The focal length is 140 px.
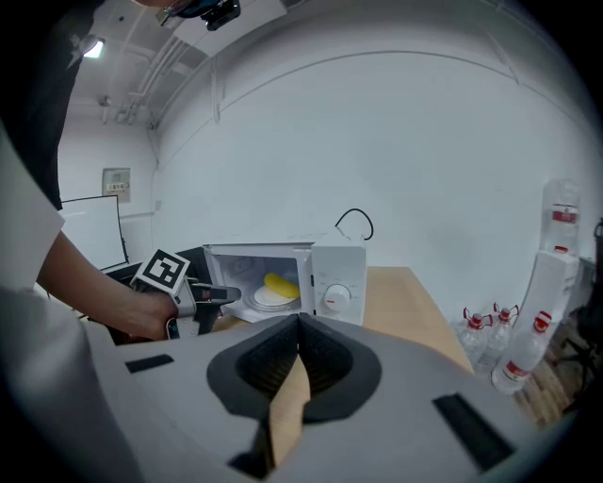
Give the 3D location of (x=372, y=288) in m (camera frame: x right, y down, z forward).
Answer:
(0.273, 0.181, 0.501)

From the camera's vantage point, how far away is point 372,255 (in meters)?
0.71

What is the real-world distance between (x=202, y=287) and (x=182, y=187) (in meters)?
1.65

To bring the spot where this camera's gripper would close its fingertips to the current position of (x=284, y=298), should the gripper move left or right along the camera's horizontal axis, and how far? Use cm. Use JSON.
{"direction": "left", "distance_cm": 4.3}

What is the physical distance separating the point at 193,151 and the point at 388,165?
1.65 meters

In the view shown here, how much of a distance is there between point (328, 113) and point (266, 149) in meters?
0.43

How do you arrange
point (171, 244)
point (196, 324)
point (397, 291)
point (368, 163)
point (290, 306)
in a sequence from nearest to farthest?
point (196, 324), point (290, 306), point (397, 291), point (368, 163), point (171, 244)

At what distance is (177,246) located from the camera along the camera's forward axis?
1.47 meters

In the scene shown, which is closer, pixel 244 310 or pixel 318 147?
pixel 244 310

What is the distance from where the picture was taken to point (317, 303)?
224mm

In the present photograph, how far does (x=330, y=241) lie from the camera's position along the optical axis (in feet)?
0.73

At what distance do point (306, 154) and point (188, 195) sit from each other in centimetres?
126.7

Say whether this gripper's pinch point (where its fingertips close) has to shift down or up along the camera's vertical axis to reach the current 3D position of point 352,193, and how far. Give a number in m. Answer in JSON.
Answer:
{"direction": "up", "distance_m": 0.296}

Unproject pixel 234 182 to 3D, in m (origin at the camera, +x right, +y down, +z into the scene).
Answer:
(-0.493, -0.429, 0.937)

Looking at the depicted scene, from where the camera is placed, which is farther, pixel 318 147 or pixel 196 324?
pixel 318 147

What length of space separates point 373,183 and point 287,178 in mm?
472

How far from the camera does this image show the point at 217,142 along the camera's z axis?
93.4cm

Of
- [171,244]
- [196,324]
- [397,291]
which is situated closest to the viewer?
[196,324]

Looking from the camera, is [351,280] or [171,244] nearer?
[351,280]

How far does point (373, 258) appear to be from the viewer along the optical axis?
2.329 ft

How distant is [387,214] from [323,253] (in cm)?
61.2

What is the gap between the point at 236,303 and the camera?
1.321ft

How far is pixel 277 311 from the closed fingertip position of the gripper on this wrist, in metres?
0.28

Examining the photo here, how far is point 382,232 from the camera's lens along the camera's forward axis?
670mm

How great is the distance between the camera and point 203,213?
1.14 m

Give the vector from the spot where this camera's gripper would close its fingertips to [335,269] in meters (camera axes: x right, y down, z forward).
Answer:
(0.057, -0.012, 0.095)

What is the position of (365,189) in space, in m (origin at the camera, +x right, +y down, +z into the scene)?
(0.318, -0.263, 0.658)
